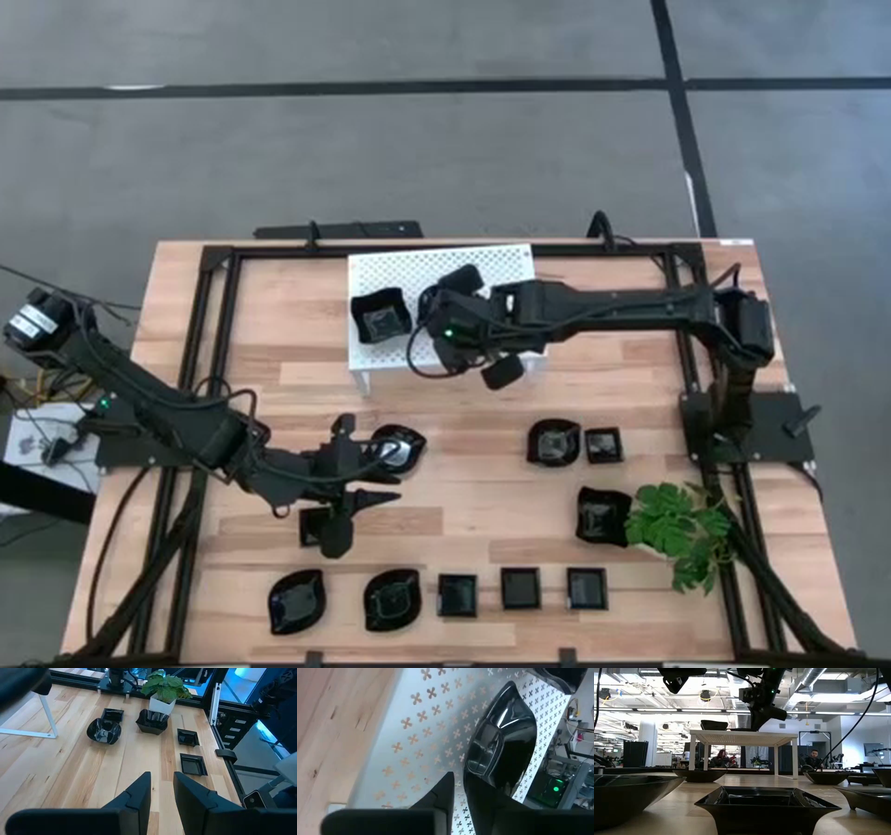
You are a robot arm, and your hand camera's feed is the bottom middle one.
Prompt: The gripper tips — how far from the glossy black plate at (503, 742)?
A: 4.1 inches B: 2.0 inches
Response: B

